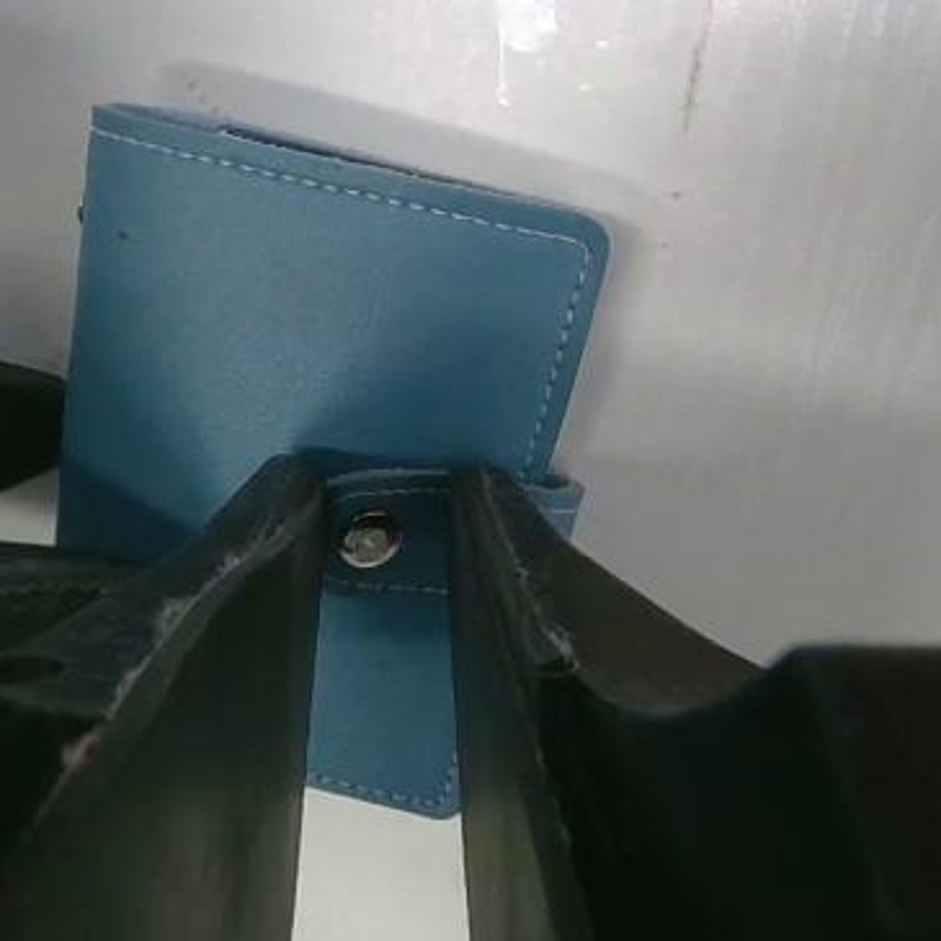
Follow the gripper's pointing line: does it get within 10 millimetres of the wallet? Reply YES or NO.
NO
